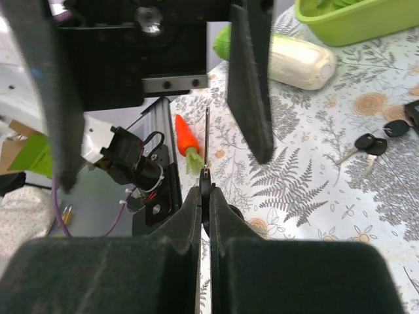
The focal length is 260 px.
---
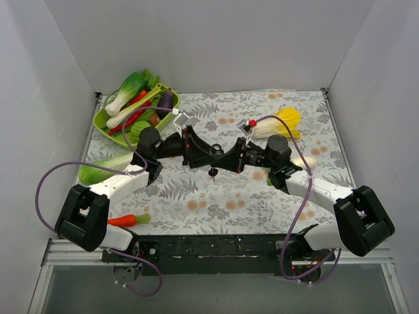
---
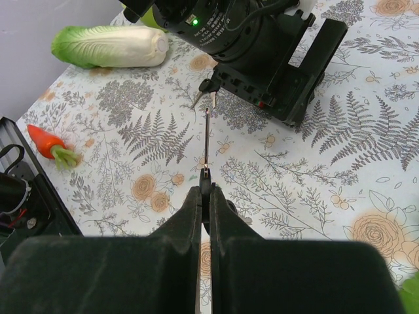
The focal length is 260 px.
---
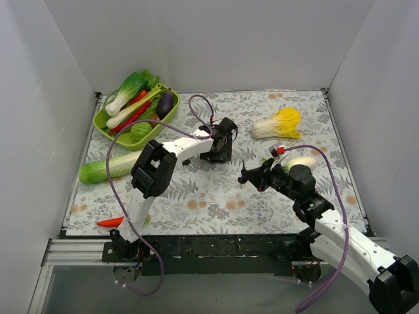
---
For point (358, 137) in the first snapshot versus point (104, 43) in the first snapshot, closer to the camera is point (104, 43) in the first snapshot.
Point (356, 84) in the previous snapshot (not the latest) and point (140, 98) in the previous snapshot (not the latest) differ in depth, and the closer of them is point (356, 84) in the previous snapshot (not the latest).
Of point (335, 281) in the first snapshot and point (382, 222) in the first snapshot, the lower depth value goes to point (335, 281) in the first snapshot.
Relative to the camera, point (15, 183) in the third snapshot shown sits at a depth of 44.6 cm.
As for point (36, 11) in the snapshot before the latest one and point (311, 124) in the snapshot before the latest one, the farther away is point (36, 11) in the snapshot before the latest one.
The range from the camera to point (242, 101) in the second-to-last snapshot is 37.4 cm.
